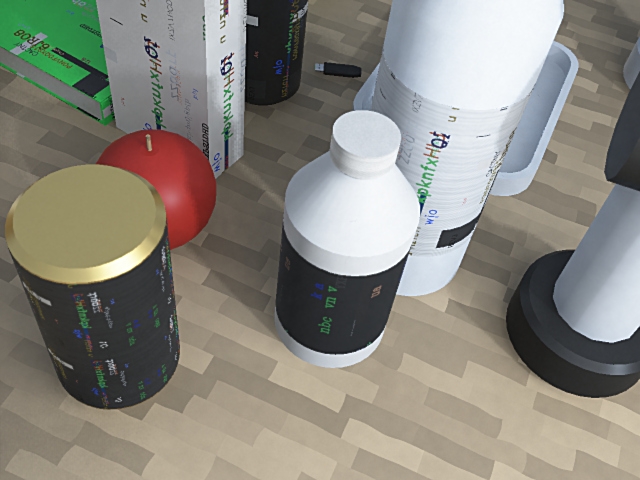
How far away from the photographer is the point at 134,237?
297 mm

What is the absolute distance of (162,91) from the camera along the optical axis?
0.449m

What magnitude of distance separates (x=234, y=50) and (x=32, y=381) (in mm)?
218

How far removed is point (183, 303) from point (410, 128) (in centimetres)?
17.2

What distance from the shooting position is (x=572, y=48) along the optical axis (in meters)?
0.627

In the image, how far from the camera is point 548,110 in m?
0.565

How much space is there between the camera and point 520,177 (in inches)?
19.44

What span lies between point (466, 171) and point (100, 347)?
0.639ft

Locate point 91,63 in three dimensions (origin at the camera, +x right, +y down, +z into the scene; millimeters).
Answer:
(-165, -128, 518)

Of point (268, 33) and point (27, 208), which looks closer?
point (27, 208)

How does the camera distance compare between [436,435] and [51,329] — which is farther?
[436,435]

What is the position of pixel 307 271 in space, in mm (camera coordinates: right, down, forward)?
(-6, 15, 345)

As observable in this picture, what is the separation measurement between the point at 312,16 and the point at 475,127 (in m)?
0.326

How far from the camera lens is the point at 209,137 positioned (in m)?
0.452

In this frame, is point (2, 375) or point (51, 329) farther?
point (2, 375)

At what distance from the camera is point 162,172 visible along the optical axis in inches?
15.67

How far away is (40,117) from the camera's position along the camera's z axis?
50.8 cm
